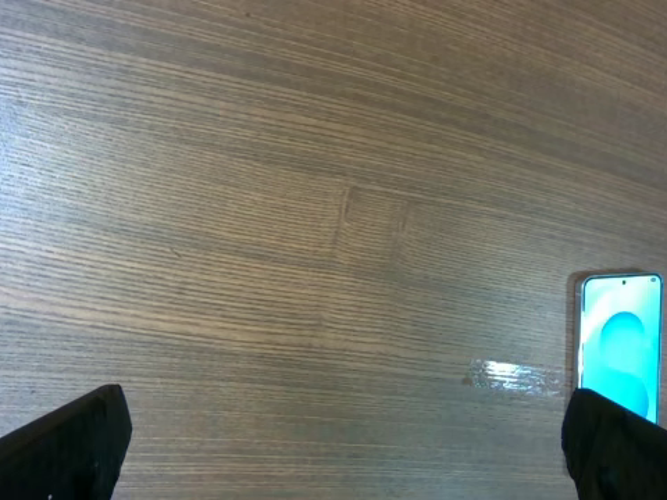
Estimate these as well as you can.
**Question:** For this image, determine the depth of the spot at pixel (403, 257). Use cm. Number only.
**Answer:** 26.8

**Question:** How far does the camera sit from the spot at pixel (637, 46), in cm? Number only.
**Answer:** 30.3

**Question:** What depth does the camera see the spot at pixel (367, 322) at, in cm? Number only.
**Answer:** 26.4

**Question:** The spot at pixel (350, 190) vs the spot at pixel (631, 93): is the first one farther from the camera? (Y/N)
**Answer:** N

**Question:** What depth does the camera see the spot at pixel (398, 257) at, in cm? Number only.
**Answer:** 26.7

**Question:** the spot at pixel (424, 452) further than 60 centimeters from cam
(Y/N)
**Answer:** N

